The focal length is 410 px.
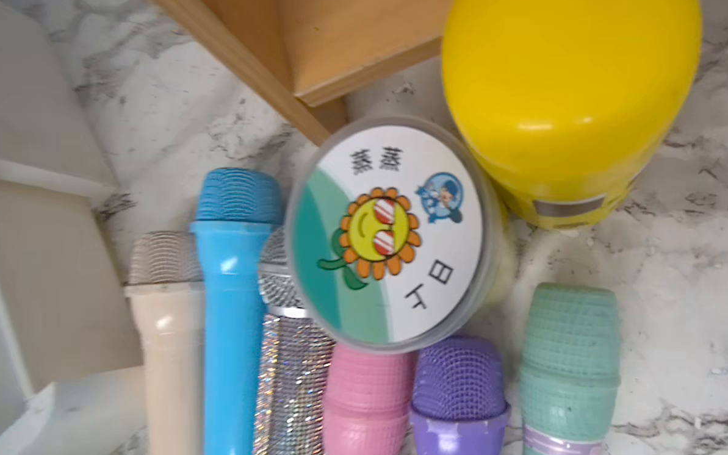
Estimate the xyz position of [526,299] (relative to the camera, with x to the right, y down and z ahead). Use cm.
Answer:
(8.8, 3.6, 20.6)

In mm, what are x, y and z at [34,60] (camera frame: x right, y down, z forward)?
(-237, -113, 379)

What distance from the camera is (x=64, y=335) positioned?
0.28 m

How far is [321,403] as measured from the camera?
0.720 feet

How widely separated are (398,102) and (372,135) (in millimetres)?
109

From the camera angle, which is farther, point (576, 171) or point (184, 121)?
point (184, 121)

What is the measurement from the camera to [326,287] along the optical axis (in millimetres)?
162

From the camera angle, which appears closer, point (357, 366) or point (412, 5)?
point (412, 5)

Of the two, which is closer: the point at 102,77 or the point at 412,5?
the point at 412,5

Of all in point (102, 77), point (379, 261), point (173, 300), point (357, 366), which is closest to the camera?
point (379, 261)

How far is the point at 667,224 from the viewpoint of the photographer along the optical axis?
178mm

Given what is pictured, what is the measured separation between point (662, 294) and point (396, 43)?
0.17m

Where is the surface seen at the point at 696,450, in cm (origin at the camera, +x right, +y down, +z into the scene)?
(15.7, 9.9, 15.9)

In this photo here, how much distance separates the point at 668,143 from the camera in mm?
183

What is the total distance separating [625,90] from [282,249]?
0.17 meters

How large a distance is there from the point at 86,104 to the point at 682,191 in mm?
425

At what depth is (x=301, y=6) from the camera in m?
0.20

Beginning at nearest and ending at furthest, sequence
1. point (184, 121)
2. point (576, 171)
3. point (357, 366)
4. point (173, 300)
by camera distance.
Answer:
1. point (576, 171)
2. point (357, 366)
3. point (173, 300)
4. point (184, 121)

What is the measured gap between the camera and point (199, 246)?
0.832ft

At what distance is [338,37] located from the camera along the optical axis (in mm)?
189

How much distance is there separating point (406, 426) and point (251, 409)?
8.7cm

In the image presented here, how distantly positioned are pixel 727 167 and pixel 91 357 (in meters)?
0.36

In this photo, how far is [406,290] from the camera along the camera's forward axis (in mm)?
147
